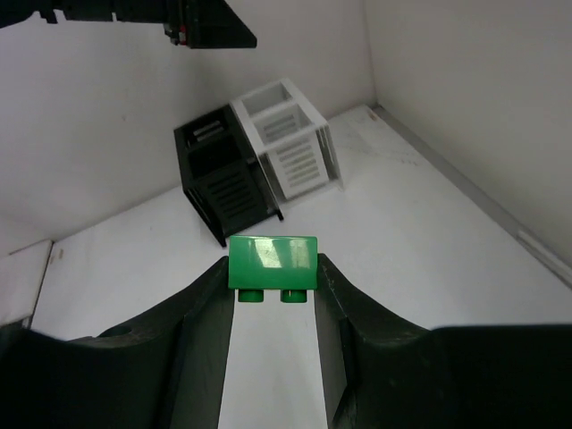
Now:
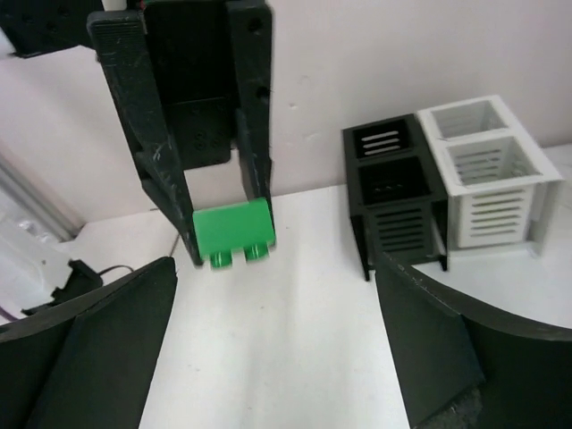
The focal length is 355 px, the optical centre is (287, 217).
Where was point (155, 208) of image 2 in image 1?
[17, 249]
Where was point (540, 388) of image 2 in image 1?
on the gripper
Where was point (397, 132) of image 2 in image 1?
[219, 122]
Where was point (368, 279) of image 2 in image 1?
[225, 245]
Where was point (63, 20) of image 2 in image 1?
out of view
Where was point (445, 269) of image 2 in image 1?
[282, 220]
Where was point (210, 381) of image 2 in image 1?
hidden
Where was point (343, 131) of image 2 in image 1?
[175, 131]
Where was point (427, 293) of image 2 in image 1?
on the gripper
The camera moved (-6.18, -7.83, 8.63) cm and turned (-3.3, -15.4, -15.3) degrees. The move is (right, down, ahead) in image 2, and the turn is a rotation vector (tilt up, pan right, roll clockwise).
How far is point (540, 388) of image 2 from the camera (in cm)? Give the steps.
Match in image 1: it moves with the camera, so can't triangulate
Depth by eye ≈ 5.5 cm
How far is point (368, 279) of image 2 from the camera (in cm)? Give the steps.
Match in image 1: (225, 245)
Lens distortion: small
Corrected for the turn = (225, 245) rotated by (3.3, 15.4, 15.3) degrees = (318, 220)
Parallax in y = 220 - 279 = -59 px
Pixels from centre = 220 - 217 = 3 px
Depth = (focal length × move down - pixels from centre × move ahead) / parallax = (355 × (-7.83) - 3 × 8.63) / (-59) = (-2779.65 - 25.89) / (-59) = -2805.54 / (-59) = 47.6 cm
